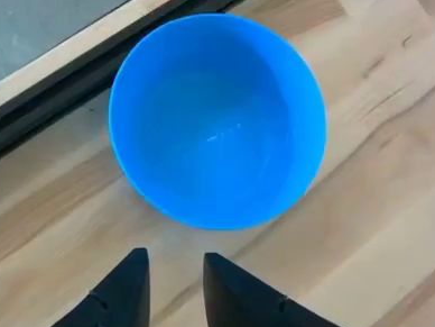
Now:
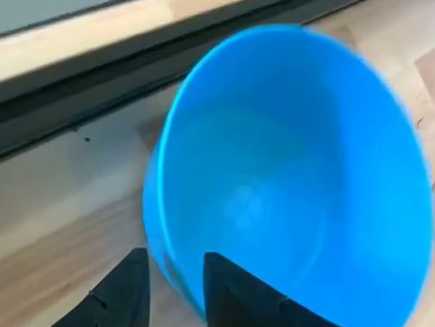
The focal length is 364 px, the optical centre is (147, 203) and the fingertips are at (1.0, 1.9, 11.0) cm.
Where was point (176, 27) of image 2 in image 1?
[142, 20]
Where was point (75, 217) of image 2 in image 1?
[79, 162]
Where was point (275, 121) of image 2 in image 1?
[220, 74]
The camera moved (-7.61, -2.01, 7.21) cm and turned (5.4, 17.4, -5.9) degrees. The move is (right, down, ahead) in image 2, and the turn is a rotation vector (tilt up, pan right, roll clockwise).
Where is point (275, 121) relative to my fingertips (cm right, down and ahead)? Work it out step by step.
In image 1: (220, 74)
Lens distortion: small
Corrected for the turn = (220, 74) rotated by (-5.4, -17.4, 5.9) degrees = (119, 116)
Disparity in x = 119 − 275 = -156 px
Pixels from centre = 119 − 147 = -28 px
Depth = (focal length × move right − pixels from centre × move ahead) / disparity = (364 × (-7.61) − (-28) × 7.21) / (-156) = (-2770.04 − (-201.88)) / (-156) = -2568.16 / (-156) = 16.5 cm
Right of the camera = (x − centre x) × depth / focal length = (275 − 147) × 16.5 / 364 = 5.8 cm
Down from the camera = (y − centre y) × depth / focal length = (121 − 203) × 16.5 / 364 = -3.7 cm
From the fingertips = (right, down, depth) − fingertips = (5.8, -3.7, 16.5) − (1.0, 1.9, 11.0) = (4.8, -5.6, 5.5) cm
Would closing now pinch that exact spot? no
